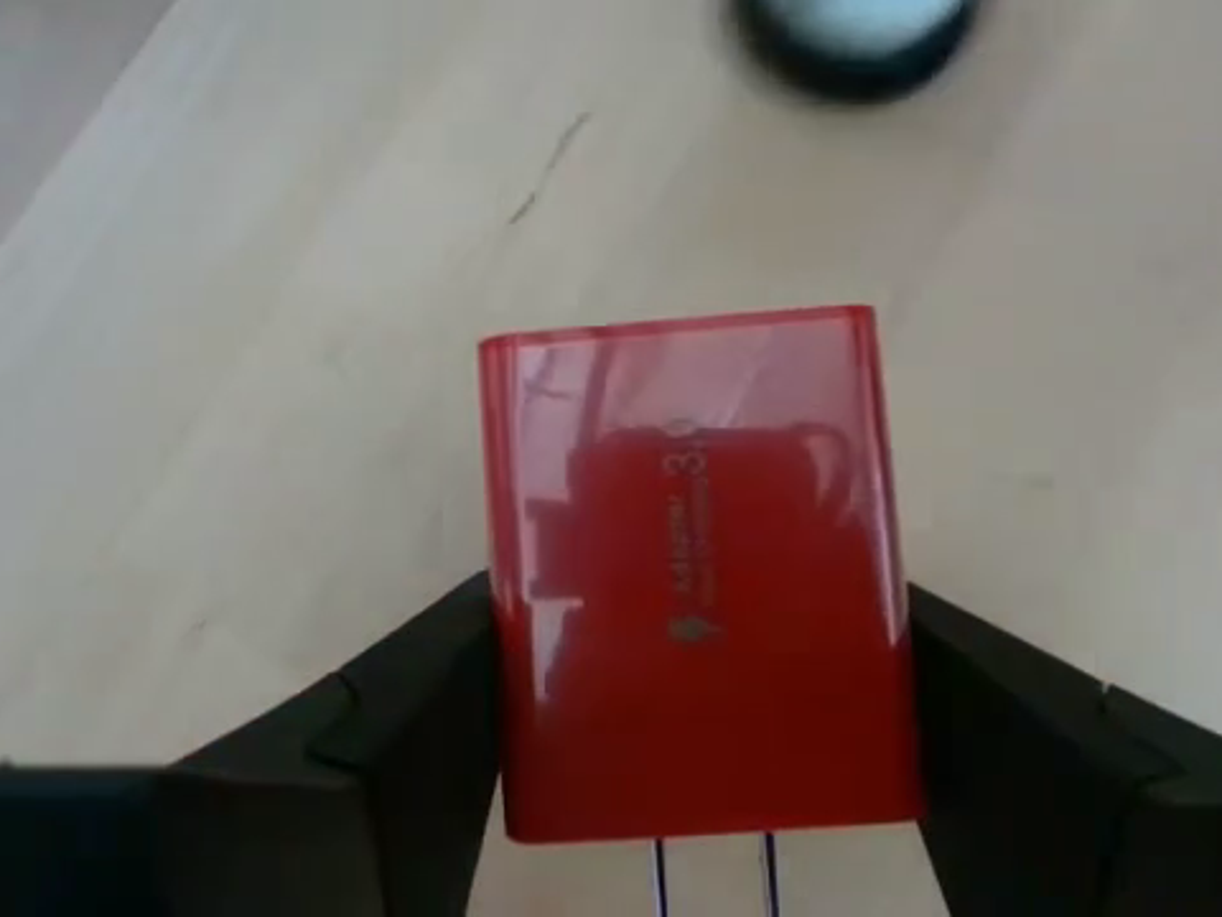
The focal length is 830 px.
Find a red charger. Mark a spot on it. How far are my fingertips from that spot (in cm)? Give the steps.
Where the fingertips would meet: pixel (689, 611), depth ≈ 11.0 cm
Red charger: pixel (698, 574), depth ≈ 8.8 cm
Ahead = object depth − fingertip depth = 8.8 − 11.0 = -2.2 cm
Right of the fingertips ≈ -0.1 cm
Down from the fingertips ≈ -0.8 cm
Straight-line distance = √(ahead² + right² + down²) = √((-2.2)² + (-0.1)² + (-0.8)²) = 2.3 cm
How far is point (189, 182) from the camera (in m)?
0.147
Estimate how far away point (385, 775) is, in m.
0.061
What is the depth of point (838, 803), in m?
0.085
